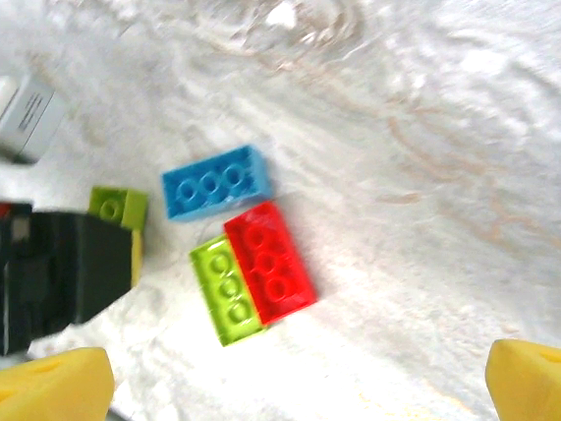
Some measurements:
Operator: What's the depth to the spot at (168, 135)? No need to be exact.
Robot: 28cm
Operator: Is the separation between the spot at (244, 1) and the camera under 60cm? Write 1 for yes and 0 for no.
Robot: 1
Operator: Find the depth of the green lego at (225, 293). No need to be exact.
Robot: 24cm
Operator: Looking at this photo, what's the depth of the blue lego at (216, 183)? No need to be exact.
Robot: 24cm
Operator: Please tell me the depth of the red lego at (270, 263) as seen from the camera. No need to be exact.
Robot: 22cm
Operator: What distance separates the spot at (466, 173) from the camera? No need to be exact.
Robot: 21cm
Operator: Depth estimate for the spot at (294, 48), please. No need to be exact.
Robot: 26cm
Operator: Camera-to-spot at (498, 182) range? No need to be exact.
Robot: 20cm
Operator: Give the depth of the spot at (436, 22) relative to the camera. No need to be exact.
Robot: 23cm
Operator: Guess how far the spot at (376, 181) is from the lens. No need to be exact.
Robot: 23cm
